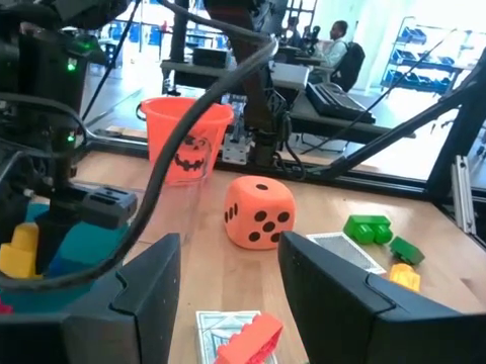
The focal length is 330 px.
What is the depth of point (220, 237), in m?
0.47
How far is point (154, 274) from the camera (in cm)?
7.4
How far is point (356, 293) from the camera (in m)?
0.06
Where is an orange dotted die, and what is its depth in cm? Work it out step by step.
Pixel: (259, 200)
Edge pixels: (259, 177), (259, 249)
Size in pixels = 249 - 177 = 72 px
Physical size ≈ 10.1 cm
Depth = focal length · physical size / size in pixels = 330 · 10.1 / 72 = 46.3 cm
